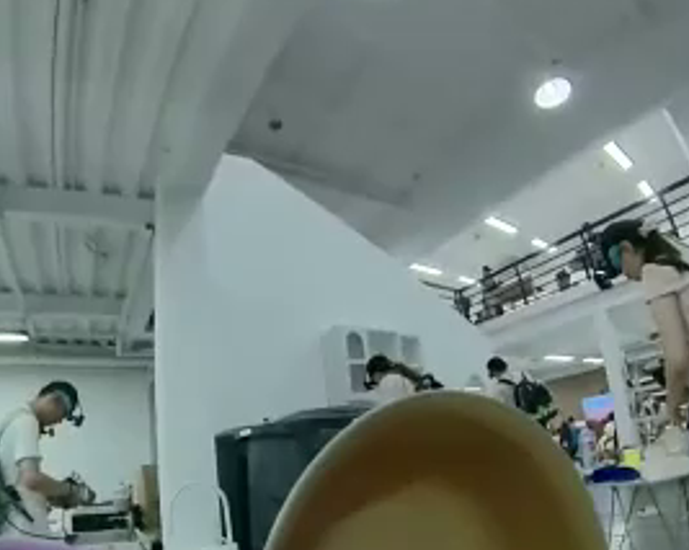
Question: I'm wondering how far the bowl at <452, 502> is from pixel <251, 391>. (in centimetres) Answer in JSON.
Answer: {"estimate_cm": 271.7}

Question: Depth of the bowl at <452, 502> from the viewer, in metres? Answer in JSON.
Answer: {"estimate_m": 0.130}

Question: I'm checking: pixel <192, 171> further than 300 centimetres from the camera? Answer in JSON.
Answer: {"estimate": false}

